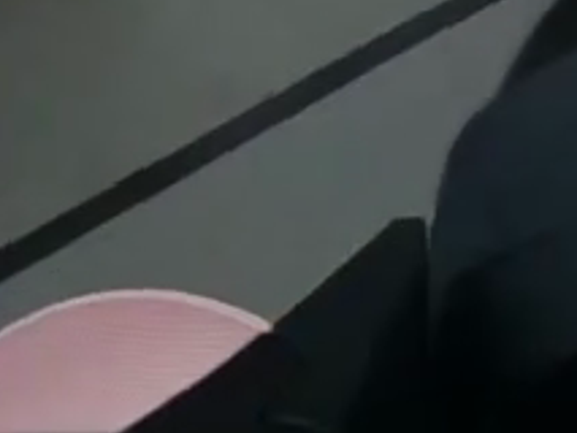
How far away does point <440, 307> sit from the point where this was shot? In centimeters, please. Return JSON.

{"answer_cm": 9.4}

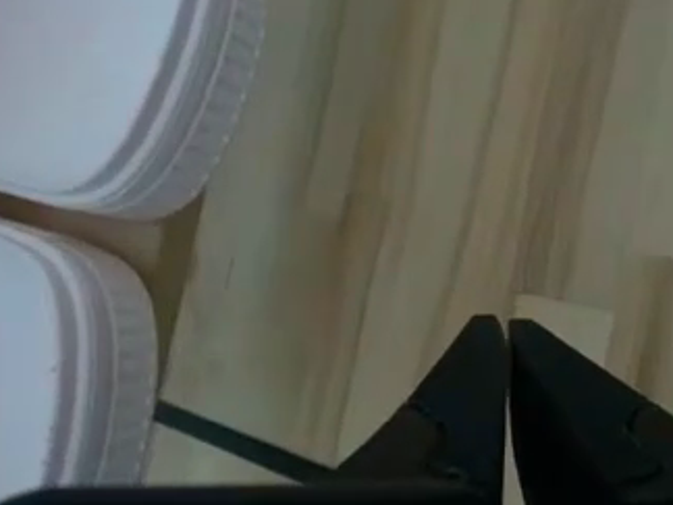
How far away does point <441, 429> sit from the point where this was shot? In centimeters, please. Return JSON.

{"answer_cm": 6.8}

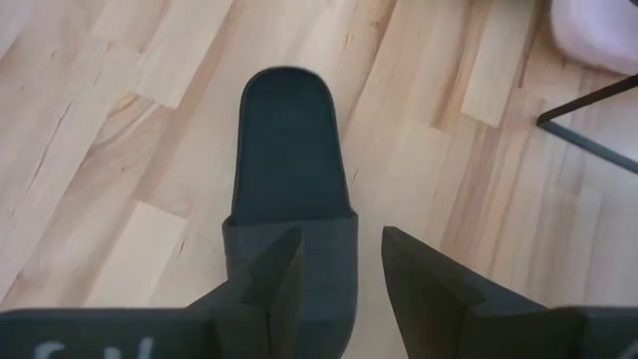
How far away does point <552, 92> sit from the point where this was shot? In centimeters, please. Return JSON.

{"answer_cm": 32.1}

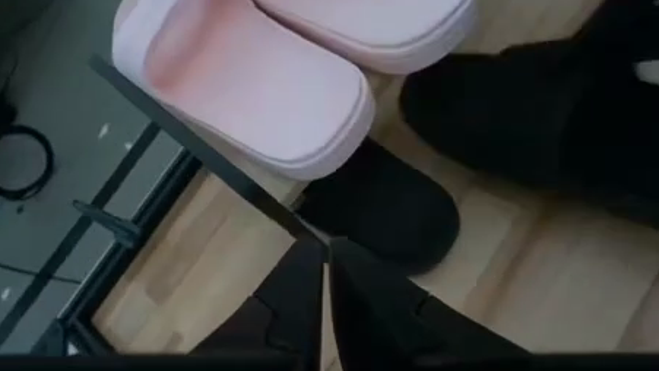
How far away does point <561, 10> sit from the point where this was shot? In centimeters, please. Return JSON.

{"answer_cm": 45.1}

